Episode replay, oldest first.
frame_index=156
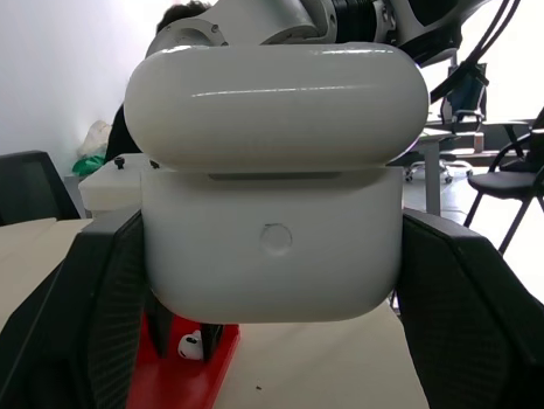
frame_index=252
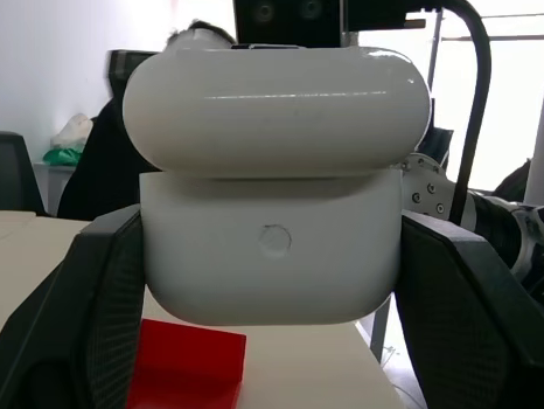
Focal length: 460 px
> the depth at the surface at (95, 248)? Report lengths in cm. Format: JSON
{"result_cm": 7.3}
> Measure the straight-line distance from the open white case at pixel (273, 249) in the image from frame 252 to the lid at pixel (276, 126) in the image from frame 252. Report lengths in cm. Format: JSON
{"result_cm": 2.4}
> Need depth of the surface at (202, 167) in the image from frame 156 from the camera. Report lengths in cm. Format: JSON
{"result_cm": 7.9}
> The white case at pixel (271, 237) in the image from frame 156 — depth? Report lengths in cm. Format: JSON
{"result_cm": 8.5}
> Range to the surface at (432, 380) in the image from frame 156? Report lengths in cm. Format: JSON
{"result_cm": 8.0}
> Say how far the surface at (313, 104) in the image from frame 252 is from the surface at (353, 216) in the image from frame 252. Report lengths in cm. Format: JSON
{"result_cm": 2.2}
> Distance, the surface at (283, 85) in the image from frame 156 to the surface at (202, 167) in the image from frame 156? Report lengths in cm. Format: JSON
{"result_cm": 1.9}
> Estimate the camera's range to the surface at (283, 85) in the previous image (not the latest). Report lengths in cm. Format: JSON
{"result_cm": 7.5}
